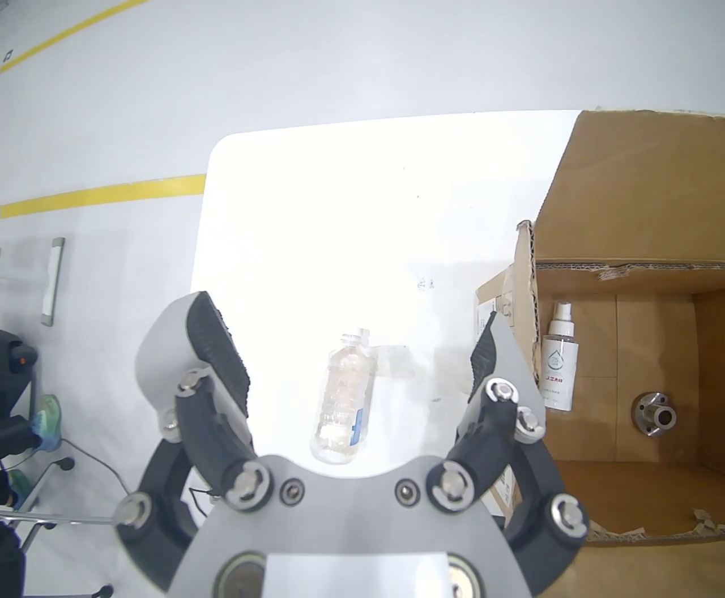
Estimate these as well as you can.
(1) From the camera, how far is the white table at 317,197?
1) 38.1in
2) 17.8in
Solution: 2
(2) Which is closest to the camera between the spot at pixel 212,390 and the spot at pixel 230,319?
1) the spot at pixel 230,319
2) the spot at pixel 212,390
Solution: 2
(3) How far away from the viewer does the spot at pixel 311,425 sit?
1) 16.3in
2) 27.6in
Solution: 1
